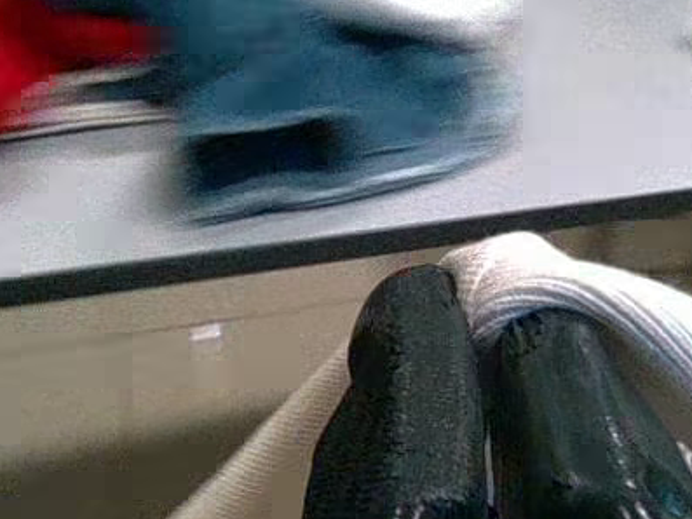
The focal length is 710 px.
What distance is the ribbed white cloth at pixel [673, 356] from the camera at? 7.5 cm
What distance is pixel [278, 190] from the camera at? 32.4 cm
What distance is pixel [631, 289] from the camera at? 7.7 cm
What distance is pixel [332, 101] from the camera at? 37.2 cm
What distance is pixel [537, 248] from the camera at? 8.7 cm
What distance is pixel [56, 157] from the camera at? 33.1 cm
